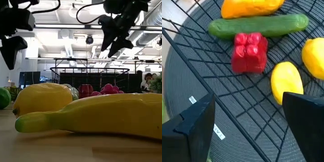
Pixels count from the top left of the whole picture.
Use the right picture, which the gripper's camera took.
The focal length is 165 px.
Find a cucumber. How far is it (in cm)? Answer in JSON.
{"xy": [259, 25], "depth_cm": 26.7}
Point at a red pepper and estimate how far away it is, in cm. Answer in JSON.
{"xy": [250, 53], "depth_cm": 23.3}
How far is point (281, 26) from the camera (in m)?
0.26
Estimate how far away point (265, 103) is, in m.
0.28
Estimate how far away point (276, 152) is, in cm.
27.0
